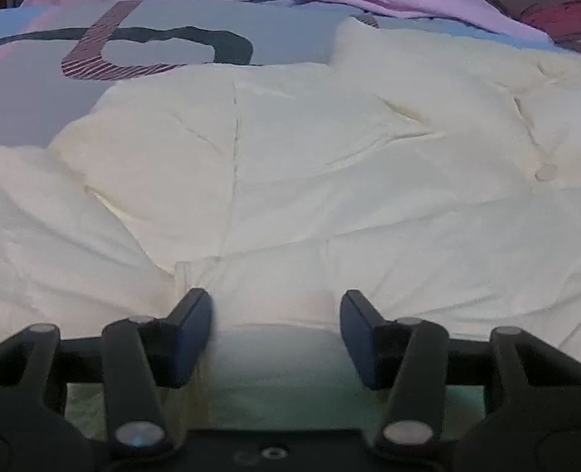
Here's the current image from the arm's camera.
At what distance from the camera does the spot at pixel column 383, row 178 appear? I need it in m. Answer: 0.202 metres.
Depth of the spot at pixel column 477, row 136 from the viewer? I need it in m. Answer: 0.240 metres.
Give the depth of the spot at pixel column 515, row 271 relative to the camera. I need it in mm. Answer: 169 millimetres.
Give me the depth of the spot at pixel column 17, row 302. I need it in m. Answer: 0.136 metres.
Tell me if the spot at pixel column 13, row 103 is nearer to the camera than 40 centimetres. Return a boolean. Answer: True
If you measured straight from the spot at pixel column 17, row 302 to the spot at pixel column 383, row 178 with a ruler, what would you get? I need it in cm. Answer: 16.0 centimetres.
